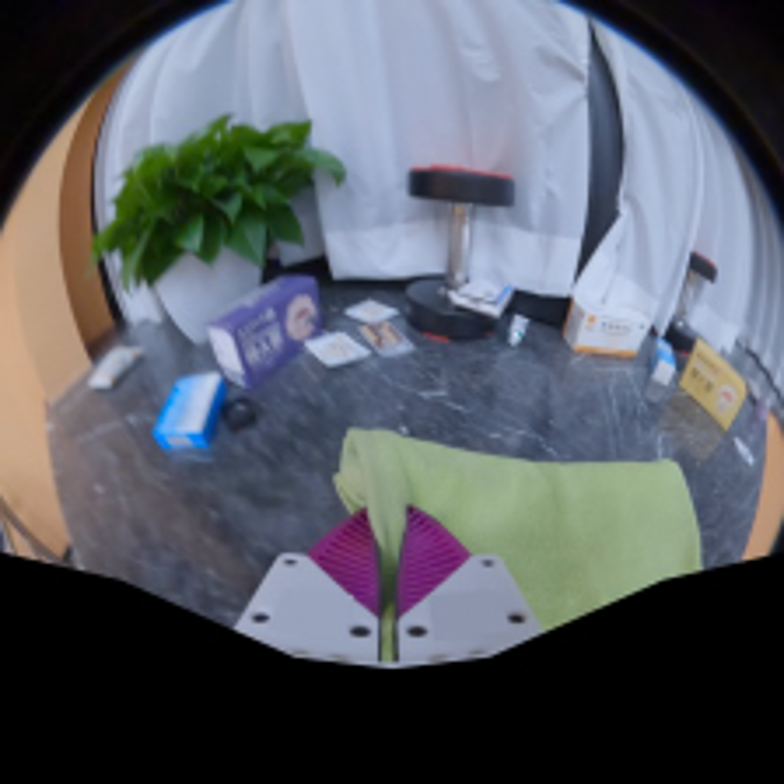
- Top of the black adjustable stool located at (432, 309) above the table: 0.251m
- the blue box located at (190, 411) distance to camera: 0.310m
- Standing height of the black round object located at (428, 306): 0.053m
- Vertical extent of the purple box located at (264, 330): 0.095m
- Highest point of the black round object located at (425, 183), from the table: 0.250m
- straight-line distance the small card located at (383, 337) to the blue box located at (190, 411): 0.301m
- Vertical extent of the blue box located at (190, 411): 0.027m
